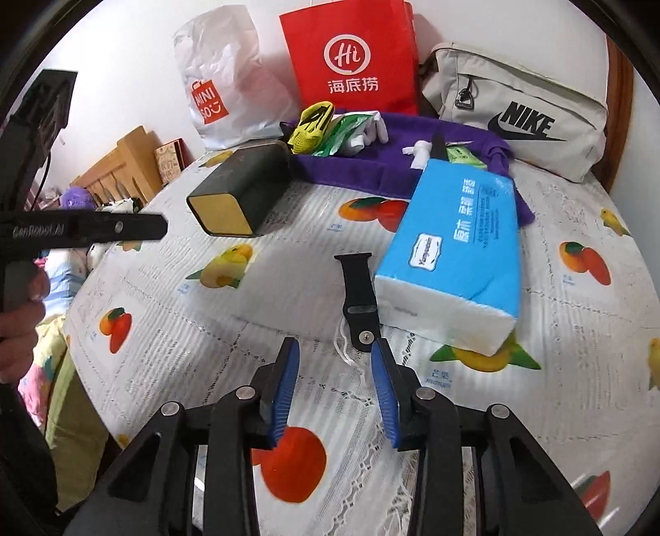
What's the camera's distance to the grey Nike bag at (515, 111) in meters? Number only.
=> 0.251
What's the z-distance of the blue tissue pack at (458, 243) from the camera in meters? Number only.
=> 0.140
Please compare the yellow pouch at (311, 123) and the dark green box at (243, 189) and say which is nearer to the camera.
=> dark green box
Not the pixel distance, the real one: how far is the grey Nike bag at (515, 111) from the black strap at (359, 301) in meters? Number only.
=> 0.385
Which one is closer to the lens, the purple cloth at (371, 167) or the spot at pixel (254, 97), in this image?
=> purple cloth at (371, 167)
What distance is there between the blue tissue pack at (458, 243) and the purple cloth at (371, 167) in meters? Number only.
=> 0.162
Tell me how far into the scene the black strap at (359, 301) sits, measured from the camera. (in meters) Number only.
=> 0.192
What's the distance from my viewpoint to the spot at pixel (119, 273) in meters? Number only.
=> 0.283
